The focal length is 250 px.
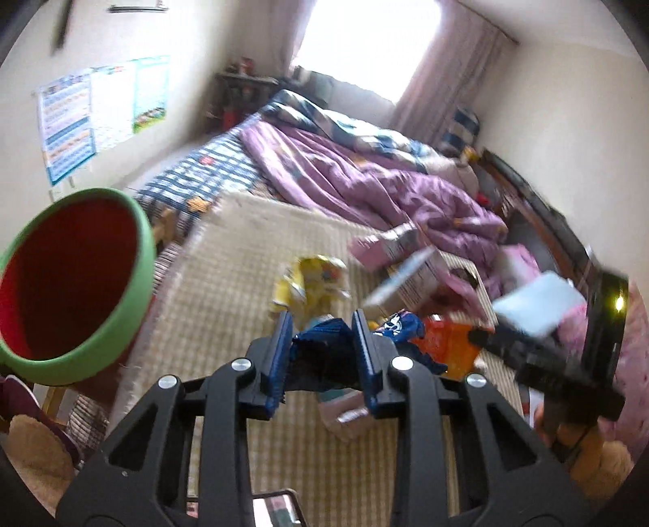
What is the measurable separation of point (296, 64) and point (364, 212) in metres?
2.211

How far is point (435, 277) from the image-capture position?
0.897 ft

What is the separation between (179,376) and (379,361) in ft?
0.629

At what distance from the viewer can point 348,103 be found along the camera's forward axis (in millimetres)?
2423

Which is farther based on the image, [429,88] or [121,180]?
[429,88]

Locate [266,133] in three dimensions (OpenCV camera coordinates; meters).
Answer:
(-0.339, -0.722, 1.344)

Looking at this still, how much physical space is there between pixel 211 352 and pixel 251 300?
76 mm

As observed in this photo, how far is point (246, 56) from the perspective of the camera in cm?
208.5

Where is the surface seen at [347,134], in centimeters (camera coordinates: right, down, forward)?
(15.4, -77.1, 147.7)

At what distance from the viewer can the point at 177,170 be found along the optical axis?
90.9cm

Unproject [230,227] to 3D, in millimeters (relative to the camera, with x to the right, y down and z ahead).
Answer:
(-130, -38, 331)

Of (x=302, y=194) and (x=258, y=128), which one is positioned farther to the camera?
(x=258, y=128)

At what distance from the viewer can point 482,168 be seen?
190.2cm

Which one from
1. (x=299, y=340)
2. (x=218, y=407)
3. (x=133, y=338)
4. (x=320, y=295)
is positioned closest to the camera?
(x=218, y=407)

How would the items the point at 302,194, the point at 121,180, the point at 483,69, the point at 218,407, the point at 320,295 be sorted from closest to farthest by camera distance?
the point at 218,407
the point at 320,295
the point at 302,194
the point at 121,180
the point at 483,69

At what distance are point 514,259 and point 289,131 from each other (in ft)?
5.038

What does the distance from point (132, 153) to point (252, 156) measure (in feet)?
3.577

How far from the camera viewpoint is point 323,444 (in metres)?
0.176

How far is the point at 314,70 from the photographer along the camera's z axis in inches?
85.81

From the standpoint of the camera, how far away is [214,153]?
111.3cm

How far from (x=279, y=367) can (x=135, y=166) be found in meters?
2.120

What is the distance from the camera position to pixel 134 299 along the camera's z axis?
16.2cm

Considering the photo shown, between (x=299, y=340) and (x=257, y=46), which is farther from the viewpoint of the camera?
(x=257, y=46)
